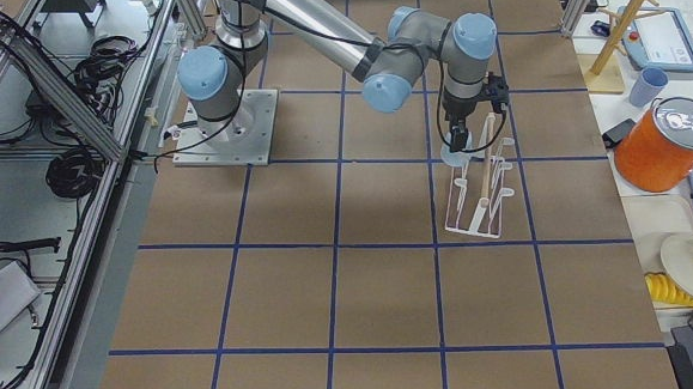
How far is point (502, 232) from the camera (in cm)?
107.1
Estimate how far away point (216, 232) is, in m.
1.082
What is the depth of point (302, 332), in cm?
96.4
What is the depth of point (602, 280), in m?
1.012
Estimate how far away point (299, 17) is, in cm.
71.5
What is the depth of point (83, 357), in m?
1.696
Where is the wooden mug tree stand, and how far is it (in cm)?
(605, 65), 141.9 cm
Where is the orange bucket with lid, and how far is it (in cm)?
(658, 146), 107.8 cm
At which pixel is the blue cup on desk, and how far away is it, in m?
(651, 80), 1.307 m
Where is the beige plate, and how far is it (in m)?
(685, 265), 1.071 m
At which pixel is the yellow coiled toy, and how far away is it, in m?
(661, 289), 1.041 m
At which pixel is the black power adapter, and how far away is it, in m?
(608, 139), 1.261 m
